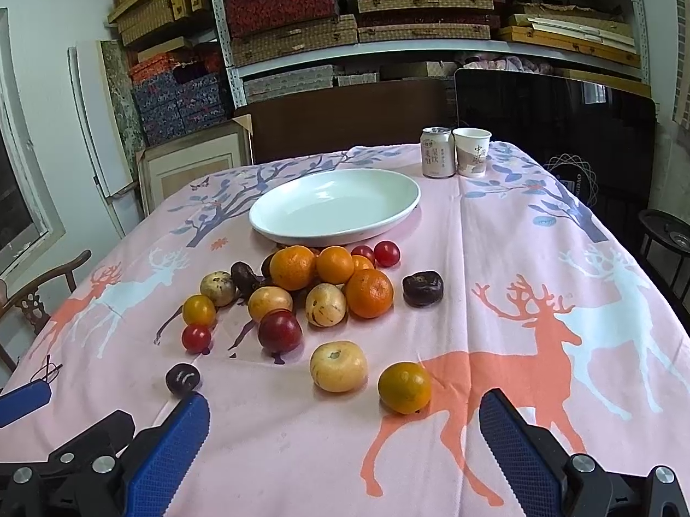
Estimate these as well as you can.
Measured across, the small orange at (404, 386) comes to 3.8 centimeters.
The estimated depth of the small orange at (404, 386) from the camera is 22.3 centimeters.
